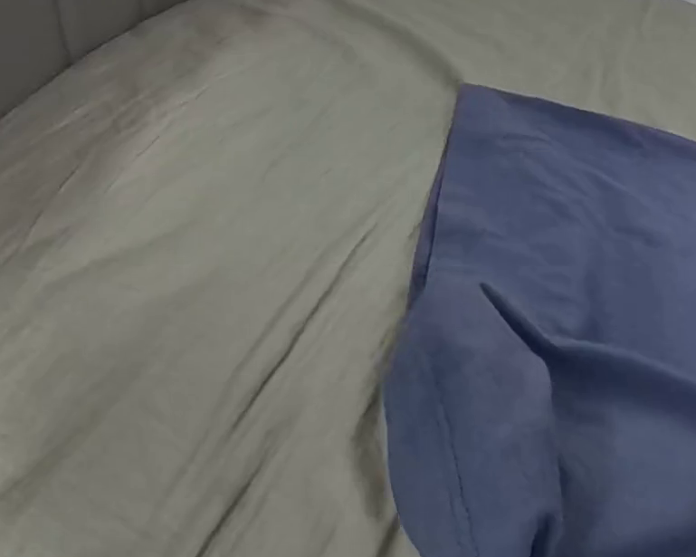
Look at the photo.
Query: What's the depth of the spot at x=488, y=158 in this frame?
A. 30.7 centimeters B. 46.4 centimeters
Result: A
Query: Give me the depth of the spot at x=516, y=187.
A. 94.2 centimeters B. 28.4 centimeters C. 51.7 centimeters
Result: B
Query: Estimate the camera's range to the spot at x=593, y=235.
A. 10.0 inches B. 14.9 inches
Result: A
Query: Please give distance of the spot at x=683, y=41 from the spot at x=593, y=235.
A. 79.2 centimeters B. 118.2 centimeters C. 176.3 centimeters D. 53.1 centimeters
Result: D
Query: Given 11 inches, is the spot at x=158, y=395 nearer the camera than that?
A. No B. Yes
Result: B
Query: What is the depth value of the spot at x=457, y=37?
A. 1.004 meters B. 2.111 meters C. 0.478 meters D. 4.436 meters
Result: C
